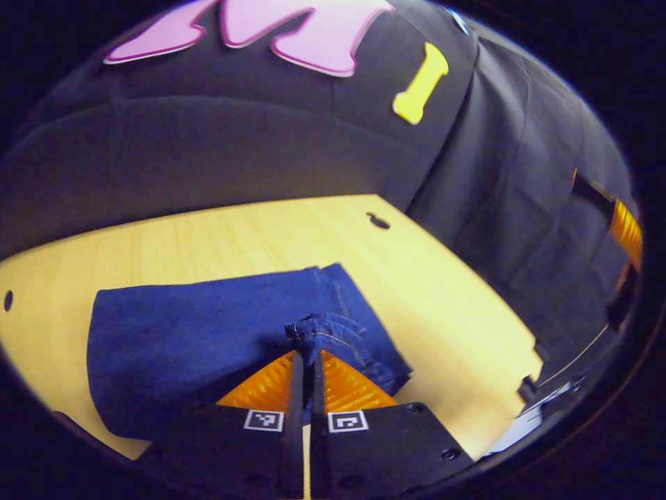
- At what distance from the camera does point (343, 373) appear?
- 4.3 inches
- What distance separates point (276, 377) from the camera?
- 3.9 inches
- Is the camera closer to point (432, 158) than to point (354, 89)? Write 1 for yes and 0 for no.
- 0
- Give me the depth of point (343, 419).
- 2.4 inches
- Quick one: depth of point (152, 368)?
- 5.2 inches
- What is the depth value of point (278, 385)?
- 3.5 inches
